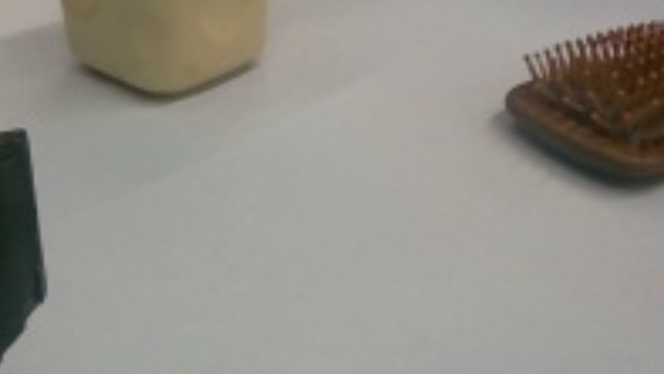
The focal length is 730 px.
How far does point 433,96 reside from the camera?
36.6cm

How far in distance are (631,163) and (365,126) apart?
115 millimetres

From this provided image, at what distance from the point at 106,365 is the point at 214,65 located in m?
0.179

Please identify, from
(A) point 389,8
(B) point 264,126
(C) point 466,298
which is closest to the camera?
(C) point 466,298

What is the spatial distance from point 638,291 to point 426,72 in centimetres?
17.8

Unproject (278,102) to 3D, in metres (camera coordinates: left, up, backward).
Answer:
(0.026, 0.041, -0.351)

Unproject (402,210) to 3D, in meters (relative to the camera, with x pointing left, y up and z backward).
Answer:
(-0.027, -0.009, -0.281)

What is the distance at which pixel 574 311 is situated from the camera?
0.787 feet

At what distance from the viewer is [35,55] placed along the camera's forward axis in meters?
0.384

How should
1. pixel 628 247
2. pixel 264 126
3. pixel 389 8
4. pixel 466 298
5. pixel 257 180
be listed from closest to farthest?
pixel 466 298 → pixel 628 247 → pixel 257 180 → pixel 264 126 → pixel 389 8

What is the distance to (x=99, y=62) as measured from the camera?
354 millimetres

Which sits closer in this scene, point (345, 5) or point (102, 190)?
point (102, 190)

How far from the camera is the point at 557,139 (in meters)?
0.311

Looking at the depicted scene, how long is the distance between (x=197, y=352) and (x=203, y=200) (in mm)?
77

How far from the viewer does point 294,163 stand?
30.7 centimetres

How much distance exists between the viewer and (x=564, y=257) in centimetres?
26.3

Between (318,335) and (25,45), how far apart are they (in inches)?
10.45

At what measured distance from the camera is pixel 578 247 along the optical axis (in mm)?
268

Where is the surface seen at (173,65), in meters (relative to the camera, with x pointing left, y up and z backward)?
(0.073, 0.056, -0.335)

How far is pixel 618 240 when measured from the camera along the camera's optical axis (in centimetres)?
27.2

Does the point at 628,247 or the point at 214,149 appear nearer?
the point at 628,247

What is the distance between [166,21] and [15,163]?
24.9 centimetres

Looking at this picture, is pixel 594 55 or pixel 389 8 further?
pixel 389 8
